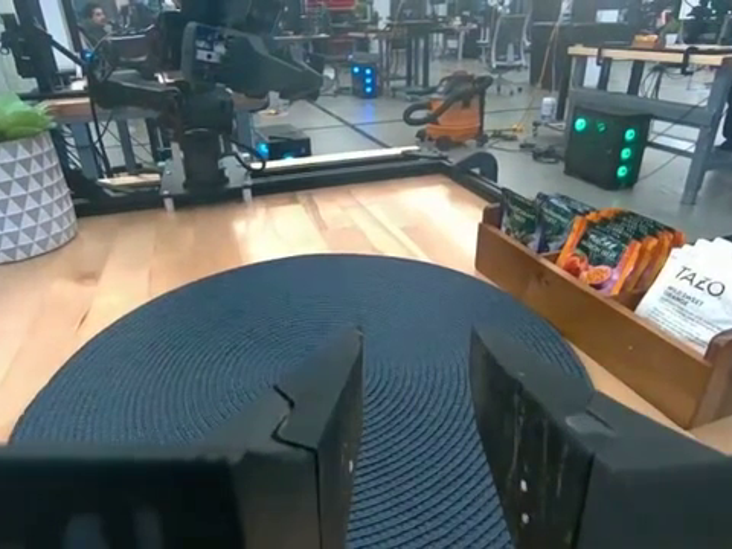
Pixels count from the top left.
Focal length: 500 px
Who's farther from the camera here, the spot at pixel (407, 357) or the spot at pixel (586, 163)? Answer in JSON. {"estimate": "spot at pixel (586, 163)"}
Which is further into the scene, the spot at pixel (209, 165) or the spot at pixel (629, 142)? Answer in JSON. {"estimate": "spot at pixel (629, 142)"}
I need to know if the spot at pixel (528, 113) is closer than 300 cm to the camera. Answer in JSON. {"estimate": false}
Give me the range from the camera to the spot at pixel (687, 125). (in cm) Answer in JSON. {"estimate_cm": 288}
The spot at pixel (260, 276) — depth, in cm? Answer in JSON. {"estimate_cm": 48}
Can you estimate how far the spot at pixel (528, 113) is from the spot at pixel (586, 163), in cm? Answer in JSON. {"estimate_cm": 120}
